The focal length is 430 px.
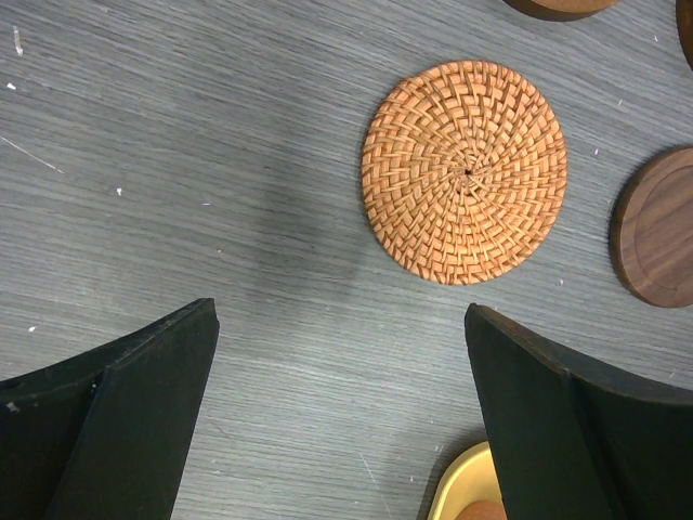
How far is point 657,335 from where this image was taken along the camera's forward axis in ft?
0.815

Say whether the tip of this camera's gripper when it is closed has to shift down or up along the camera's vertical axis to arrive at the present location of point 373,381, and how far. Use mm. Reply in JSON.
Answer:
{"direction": "down", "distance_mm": 45}

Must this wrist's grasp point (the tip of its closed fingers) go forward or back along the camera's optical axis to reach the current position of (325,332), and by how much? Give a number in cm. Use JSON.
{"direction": "forward", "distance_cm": 6.1}

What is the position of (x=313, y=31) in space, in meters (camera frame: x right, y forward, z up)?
(-0.015, 0.186, 0.101)

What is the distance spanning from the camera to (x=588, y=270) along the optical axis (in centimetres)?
23.2

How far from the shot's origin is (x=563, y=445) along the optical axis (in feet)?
0.274

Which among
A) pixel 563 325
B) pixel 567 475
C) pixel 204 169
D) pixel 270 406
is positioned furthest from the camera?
pixel 563 325

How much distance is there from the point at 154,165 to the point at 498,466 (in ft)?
0.568

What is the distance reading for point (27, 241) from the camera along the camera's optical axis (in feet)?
0.588

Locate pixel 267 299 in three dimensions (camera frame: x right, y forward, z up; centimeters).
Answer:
(-3.8, 20.3, -1.8)

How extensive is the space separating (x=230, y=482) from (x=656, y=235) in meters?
0.262

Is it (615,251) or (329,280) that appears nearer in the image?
(329,280)

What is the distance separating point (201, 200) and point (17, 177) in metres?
0.074

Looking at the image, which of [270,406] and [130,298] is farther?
[270,406]

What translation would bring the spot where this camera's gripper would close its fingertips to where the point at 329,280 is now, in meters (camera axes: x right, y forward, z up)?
(-0.006, 0.057, 0.008)

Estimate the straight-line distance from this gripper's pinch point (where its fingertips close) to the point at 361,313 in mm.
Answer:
64

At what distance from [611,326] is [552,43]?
157 mm

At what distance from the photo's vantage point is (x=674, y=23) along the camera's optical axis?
0.216m

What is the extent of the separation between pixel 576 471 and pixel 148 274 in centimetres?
17.7

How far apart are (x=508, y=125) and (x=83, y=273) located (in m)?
0.207

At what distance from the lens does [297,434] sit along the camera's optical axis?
8.57 inches

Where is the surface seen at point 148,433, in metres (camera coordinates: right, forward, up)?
(-0.046, 0.097, -0.040)

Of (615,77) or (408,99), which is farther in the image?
(615,77)

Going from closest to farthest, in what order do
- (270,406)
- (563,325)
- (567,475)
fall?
(567,475), (270,406), (563,325)

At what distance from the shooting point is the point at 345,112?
0.636ft

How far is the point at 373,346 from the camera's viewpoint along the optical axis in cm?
21.7

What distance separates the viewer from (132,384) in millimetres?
89
